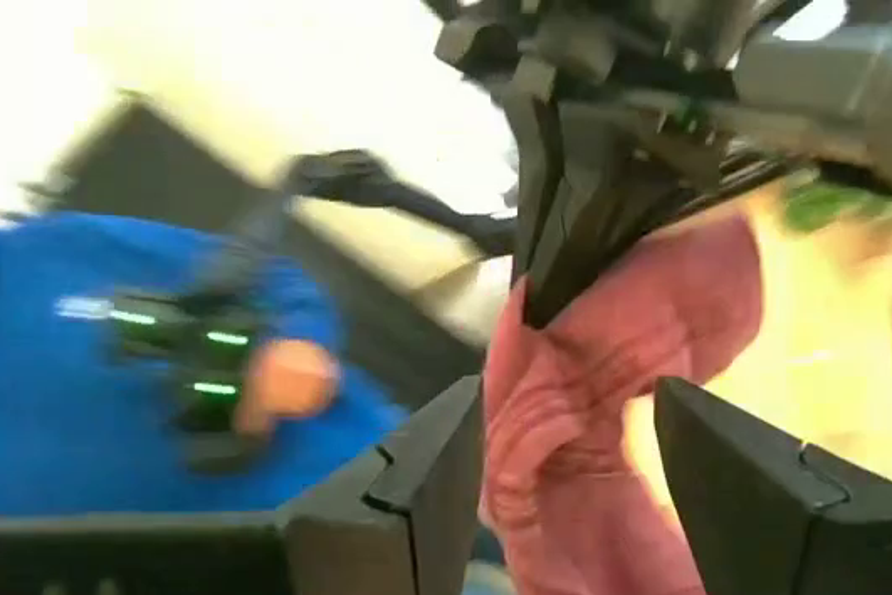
How far away from the fingertips is the hat seen at 610,387?
A: 15.2 cm
B: 3.9 cm
C: 2.0 cm
D: 7.7 cm
Answer: D
